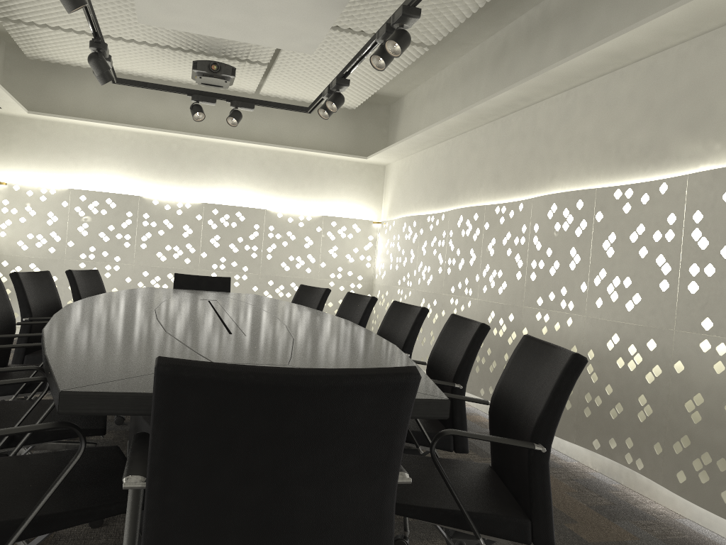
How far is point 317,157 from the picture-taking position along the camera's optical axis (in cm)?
655

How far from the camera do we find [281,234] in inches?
249

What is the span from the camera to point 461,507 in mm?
1388

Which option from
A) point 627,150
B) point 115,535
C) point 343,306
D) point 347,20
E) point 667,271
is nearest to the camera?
point 115,535

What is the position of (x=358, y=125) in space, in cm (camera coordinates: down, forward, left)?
(-155, 666, 5)

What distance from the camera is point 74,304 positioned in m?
2.62

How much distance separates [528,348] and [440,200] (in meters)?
3.60

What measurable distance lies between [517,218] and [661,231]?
125 centimetres

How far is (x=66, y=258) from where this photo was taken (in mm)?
5768

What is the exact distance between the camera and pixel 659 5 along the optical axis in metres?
2.96

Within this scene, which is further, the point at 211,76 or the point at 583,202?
the point at 211,76

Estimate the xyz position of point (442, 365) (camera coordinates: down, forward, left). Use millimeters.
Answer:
(352, 2395, -301)

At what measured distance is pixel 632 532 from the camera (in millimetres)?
2369

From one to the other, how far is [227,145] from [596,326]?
434cm

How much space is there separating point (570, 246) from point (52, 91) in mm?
4925

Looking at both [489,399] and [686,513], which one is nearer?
[686,513]

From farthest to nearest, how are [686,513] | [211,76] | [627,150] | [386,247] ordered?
[386,247] > [211,76] > [627,150] > [686,513]

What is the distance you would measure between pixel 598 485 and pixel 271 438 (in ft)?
7.87

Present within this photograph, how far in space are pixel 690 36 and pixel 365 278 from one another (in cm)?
426

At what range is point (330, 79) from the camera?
5.41m

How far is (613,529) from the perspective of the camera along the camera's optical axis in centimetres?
238

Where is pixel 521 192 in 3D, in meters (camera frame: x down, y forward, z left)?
(-0.51, 4.02, -1.01)

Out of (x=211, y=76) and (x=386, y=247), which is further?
(x=386, y=247)
